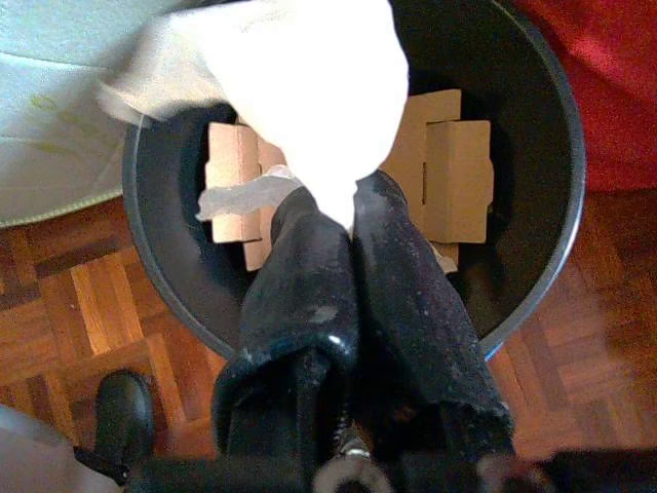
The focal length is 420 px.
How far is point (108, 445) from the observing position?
0.519 m

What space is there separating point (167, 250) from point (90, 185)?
0.969 feet

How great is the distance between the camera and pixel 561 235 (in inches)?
10.15

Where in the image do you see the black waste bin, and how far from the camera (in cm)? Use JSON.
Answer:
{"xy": [554, 247], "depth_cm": 25.9}

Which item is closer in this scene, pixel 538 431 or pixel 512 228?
pixel 512 228

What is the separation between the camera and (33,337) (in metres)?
0.588

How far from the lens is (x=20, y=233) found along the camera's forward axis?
1.960 feet

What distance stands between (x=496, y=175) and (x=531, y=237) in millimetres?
73

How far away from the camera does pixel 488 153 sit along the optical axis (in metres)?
0.335

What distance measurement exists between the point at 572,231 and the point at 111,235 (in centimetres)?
56.3

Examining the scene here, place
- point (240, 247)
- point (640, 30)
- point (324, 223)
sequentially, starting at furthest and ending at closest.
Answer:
point (240, 247) > point (640, 30) > point (324, 223)

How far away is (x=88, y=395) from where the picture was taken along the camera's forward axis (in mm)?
576

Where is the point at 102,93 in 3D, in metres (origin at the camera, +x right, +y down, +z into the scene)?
(-0.190, -0.124, 0.347)

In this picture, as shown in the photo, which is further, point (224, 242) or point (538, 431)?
point (538, 431)

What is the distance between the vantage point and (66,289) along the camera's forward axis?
0.588m

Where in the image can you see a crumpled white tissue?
(309, 91)

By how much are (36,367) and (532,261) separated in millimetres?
653

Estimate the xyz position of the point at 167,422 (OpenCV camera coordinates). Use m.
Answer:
(-0.219, 0.249, 0.566)

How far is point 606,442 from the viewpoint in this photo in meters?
0.552
